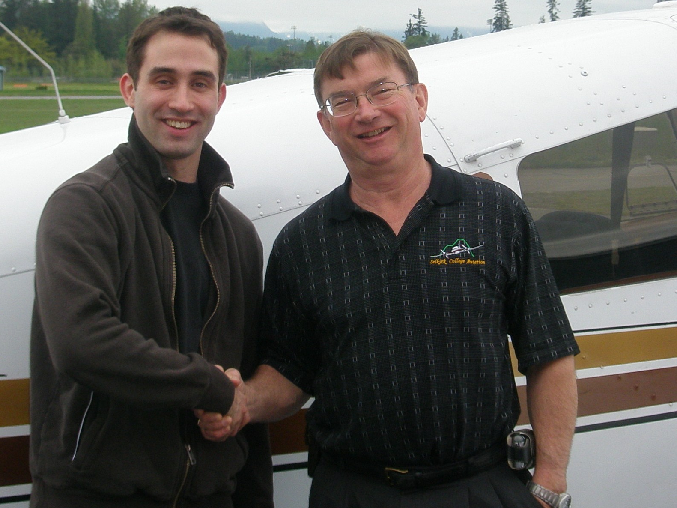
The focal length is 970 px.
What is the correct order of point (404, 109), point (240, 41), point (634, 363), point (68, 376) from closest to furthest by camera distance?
point (68, 376)
point (404, 109)
point (634, 363)
point (240, 41)

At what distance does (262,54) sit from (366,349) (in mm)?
2650

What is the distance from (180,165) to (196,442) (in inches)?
26.4

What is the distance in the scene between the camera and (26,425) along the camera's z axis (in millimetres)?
2522

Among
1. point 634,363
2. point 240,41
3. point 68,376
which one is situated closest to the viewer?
point 68,376

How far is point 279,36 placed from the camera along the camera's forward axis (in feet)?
14.0

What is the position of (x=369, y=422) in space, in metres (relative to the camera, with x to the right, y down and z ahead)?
(0.07, 0.40, 2.29)

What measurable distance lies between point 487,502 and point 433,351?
0.38 metres

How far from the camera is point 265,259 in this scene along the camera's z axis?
2.78 meters

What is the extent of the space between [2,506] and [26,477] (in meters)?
0.10

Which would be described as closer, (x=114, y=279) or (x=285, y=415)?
(x=114, y=279)

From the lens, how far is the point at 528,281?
7.87 ft

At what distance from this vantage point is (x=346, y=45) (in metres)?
2.41

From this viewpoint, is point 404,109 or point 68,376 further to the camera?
point 404,109

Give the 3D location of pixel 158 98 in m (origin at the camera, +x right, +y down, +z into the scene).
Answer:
(-0.42, -0.37, 2.29)

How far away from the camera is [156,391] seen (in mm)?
1989

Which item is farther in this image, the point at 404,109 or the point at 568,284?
the point at 568,284

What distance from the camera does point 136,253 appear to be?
7.18 feet

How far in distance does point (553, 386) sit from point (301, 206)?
0.90 metres

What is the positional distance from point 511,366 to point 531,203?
711mm

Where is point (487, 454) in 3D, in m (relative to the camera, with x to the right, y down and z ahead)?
(0.36, 0.48, 2.32)

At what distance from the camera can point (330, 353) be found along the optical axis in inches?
93.9

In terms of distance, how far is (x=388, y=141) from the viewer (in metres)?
2.36
